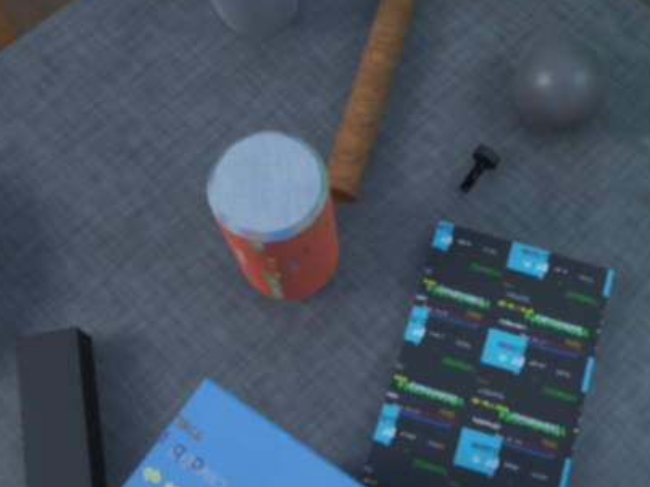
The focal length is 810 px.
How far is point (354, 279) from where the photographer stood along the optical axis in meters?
0.555

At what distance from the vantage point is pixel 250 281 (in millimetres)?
548

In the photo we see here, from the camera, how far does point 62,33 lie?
2.084ft

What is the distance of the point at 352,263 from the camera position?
559 mm

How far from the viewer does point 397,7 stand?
597 millimetres

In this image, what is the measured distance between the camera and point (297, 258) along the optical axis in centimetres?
47.7
